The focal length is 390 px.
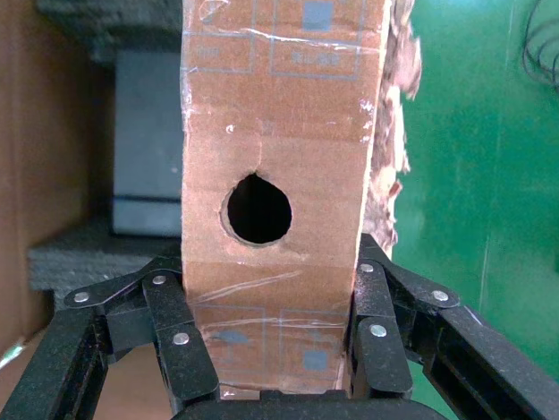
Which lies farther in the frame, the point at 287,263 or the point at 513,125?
the point at 513,125

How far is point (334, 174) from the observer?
0.102 meters

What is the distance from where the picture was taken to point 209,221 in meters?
0.105

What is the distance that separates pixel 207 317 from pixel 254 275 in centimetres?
2.0

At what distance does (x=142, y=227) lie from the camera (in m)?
0.409

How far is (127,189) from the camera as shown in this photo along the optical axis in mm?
411

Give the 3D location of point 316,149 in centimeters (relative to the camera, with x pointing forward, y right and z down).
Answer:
(10.0, 0.9, -1.5)

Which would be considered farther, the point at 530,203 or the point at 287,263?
the point at 530,203

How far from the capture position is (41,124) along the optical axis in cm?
34.4

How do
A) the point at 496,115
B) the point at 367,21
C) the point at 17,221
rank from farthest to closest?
the point at 496,115
the point at 17,221
the point at 367,21

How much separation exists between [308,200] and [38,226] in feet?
1.126

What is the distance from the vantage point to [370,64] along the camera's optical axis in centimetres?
9.5

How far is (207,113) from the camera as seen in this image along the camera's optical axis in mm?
98

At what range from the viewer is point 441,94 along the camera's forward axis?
1.452 feet

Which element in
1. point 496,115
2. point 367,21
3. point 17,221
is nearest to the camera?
point 367,21

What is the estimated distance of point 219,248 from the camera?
0.107 m

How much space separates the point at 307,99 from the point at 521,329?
535mm

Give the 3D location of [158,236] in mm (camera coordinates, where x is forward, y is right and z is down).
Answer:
(411, -130, 29)

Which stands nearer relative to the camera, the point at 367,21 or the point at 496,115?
the point at 367,21

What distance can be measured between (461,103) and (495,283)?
221 millimetres

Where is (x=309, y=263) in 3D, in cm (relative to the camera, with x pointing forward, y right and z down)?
(10.8, 0.8, 1.5)

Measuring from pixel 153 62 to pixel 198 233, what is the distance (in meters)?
0.341
